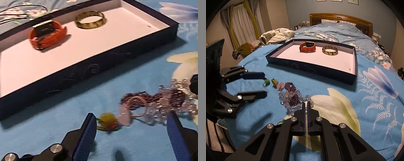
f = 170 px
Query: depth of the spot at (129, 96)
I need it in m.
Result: 0.18 m
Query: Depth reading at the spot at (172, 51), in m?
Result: 0.23 m
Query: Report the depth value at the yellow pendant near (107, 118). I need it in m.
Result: 0.15 m
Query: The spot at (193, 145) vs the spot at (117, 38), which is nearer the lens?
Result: the spot at (193, 145)
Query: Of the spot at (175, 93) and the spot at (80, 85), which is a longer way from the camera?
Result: the spot at (80, 85)
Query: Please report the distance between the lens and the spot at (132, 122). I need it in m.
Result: 0.16 m
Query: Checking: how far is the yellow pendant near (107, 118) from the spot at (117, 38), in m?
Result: 0.16 m
